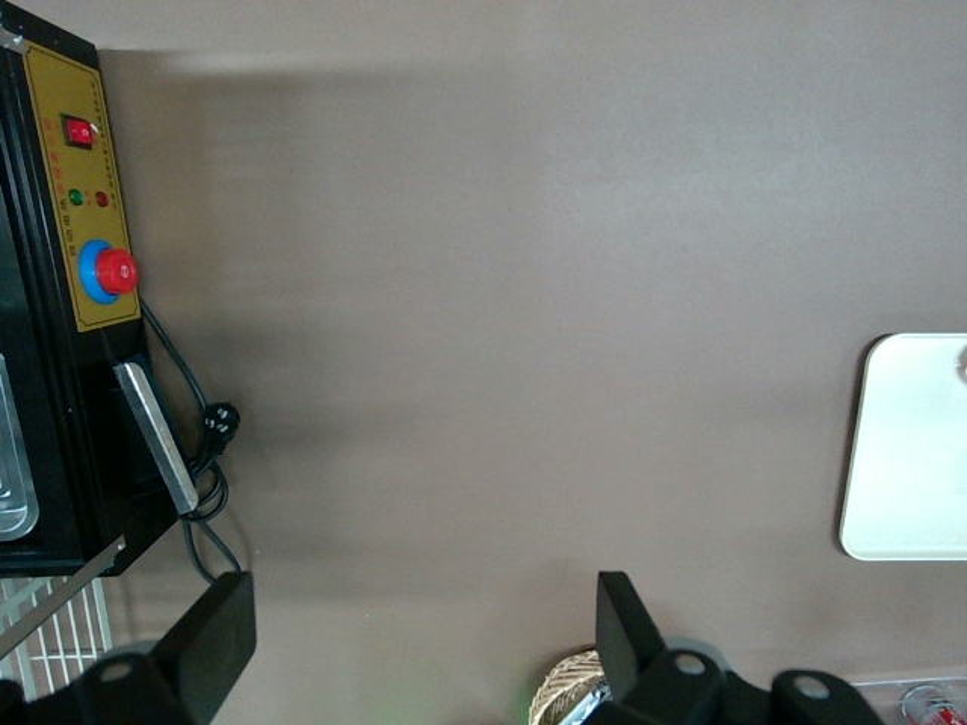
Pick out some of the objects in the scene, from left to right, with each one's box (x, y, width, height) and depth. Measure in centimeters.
1. white wire rack: [0, 577, 113, 124], 67.3 cm
2. black power cable: [141, 299, 101, 284], 59.2 cm
3. white cutting board: [840, 334, 127, 226], 64.1 cm

